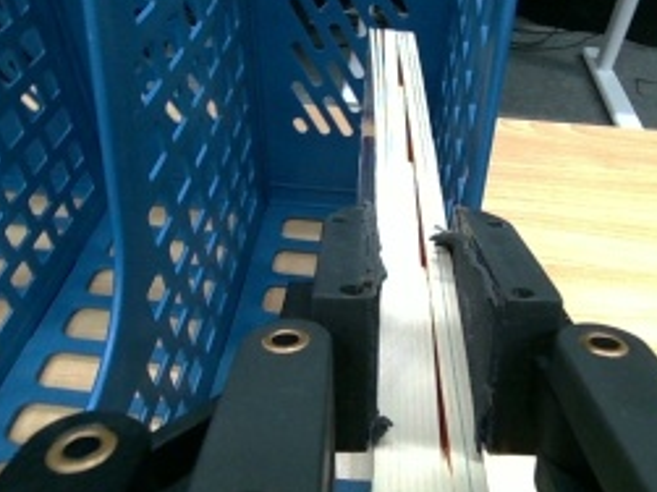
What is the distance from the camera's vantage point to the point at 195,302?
0.198 metres

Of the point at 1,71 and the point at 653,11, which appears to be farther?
the point at 653,11

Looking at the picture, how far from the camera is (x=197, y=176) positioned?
18.8 centimetres

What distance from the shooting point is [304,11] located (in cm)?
23.6

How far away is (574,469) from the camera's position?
0.068 m

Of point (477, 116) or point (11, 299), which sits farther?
point (11, 299)

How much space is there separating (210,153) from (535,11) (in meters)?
1.901

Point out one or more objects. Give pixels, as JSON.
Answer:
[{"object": "thin white book", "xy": [401, 184]}]

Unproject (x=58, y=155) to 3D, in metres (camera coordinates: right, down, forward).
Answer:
(-0.118, -0.040, 0.256)

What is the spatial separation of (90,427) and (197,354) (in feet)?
0.489

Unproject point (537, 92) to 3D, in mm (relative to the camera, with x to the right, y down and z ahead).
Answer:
(589, -430, 1552)

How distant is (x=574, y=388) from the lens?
6.5 centimetres

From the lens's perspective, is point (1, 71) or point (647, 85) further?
point (647, 85)

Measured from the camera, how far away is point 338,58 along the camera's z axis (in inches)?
9.57

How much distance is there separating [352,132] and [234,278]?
8.8 centimetres

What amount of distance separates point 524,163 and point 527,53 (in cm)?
156.1

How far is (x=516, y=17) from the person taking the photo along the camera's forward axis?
71.77 inches

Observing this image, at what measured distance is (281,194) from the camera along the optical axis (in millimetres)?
302
